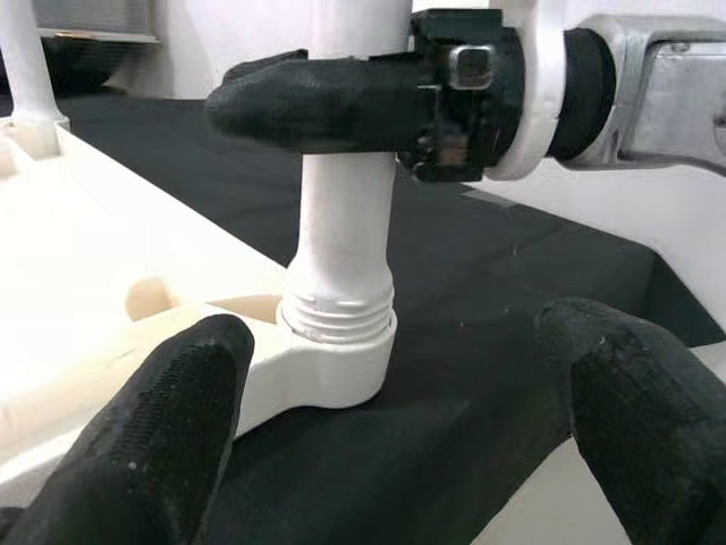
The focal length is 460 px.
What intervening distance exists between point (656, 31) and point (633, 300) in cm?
37.2

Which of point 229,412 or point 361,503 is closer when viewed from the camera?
point 229,412

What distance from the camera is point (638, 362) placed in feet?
0.23

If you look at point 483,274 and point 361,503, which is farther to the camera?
point 483,274

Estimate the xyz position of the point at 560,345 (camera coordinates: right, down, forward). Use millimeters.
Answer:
(36, 14, 87)

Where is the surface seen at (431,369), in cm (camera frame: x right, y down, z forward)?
(3.8, 5.9, 28.3)

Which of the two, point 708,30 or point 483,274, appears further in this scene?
point 483,274

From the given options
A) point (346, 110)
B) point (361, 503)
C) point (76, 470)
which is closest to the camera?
point (76, 470)

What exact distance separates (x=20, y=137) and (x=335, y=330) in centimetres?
46.0

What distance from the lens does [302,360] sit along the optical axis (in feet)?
0.74

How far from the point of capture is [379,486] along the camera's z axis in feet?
0.74

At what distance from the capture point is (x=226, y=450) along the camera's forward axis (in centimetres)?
8.5

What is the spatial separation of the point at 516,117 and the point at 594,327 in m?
0.10

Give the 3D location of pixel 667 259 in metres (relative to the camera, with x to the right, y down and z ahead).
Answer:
(0.321, -0.015, 0.494)

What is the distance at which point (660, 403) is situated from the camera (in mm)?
66

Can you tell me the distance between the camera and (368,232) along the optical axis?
202 mm

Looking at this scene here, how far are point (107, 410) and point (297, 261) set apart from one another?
0.524 feet

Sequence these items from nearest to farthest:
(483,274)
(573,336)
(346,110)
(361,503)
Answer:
1. (573,336)
2. (346,110)
3. (361,503)
4. (483,274)

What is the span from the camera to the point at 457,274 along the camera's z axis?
1.316 ft

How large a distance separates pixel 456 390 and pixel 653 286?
34.4 centimetres

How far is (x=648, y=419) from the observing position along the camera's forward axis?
2.63 inches

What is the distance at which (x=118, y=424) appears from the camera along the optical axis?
6.3 cm

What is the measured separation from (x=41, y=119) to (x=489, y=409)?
0.54 meters
